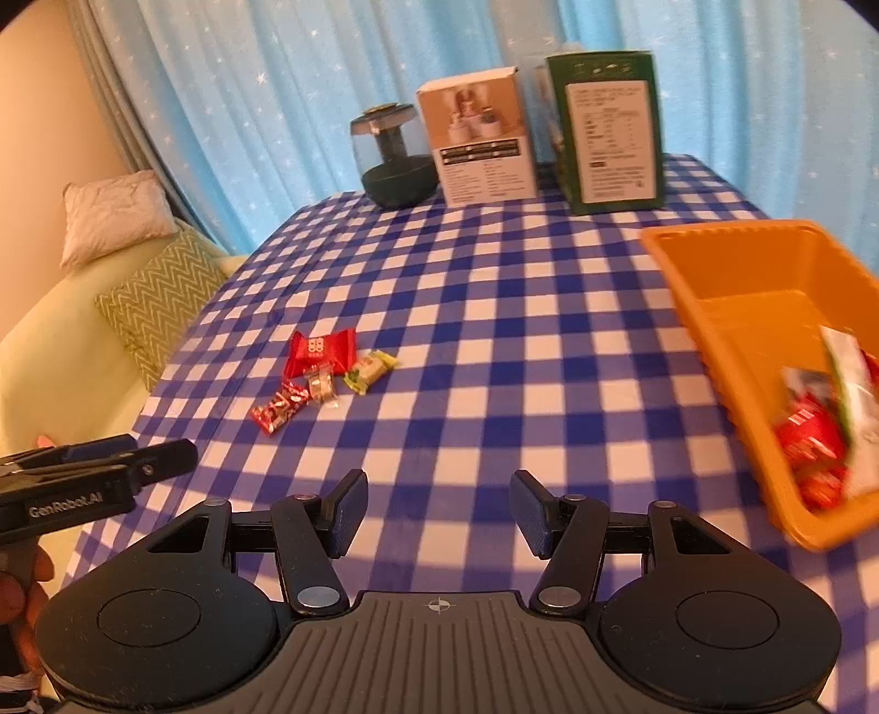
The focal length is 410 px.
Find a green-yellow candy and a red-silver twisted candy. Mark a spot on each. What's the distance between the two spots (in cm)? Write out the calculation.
Green-yellow candy: at (370, 372), depth ≈ 33.4 cm
Red-silver twisted candy: at (279, 410), depth ≈ 33.0 cm
Difference in the image plane ≈ 8.4 cm
Depth difference = 33.4 - 33.0 = 0.4 cm
Straight-line distance = √(difference in the image plane² + depth difference²) = √(8.4² + 0.4²) = 8.4 cm
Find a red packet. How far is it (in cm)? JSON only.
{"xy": [322, 351], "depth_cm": 35.0}
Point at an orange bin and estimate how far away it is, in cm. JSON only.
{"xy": [731, 285], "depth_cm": 28.9}
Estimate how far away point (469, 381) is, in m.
0.311
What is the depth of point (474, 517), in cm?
23.4
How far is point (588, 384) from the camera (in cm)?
27.9
